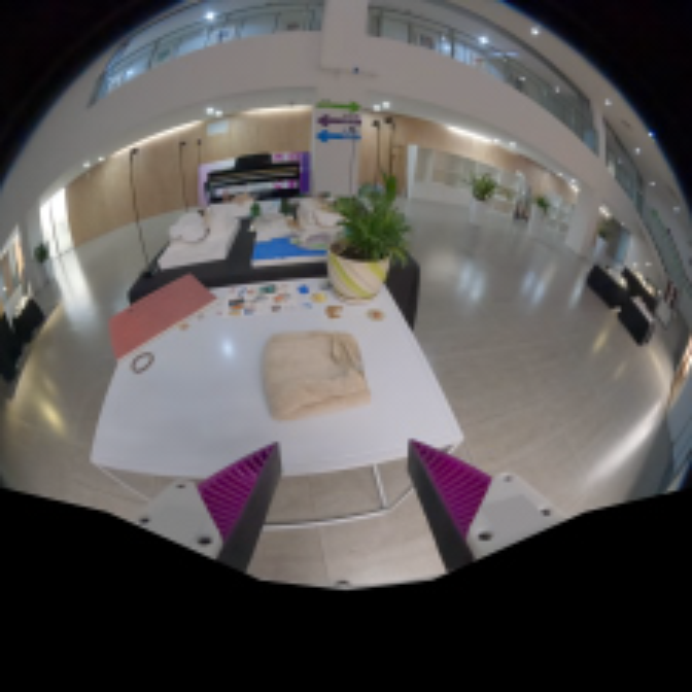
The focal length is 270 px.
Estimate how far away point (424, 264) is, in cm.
293.1
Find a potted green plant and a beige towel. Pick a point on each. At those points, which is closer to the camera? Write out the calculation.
Potted green plant: pixel (372, 236), depth ~ 63.0 cm
Beige towel: pixel (307, 372), depth ~ 55.7 cm
Depths: 55.7 < 63.0
Closer: beige towel
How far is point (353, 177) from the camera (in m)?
3.170
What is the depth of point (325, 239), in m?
1.010
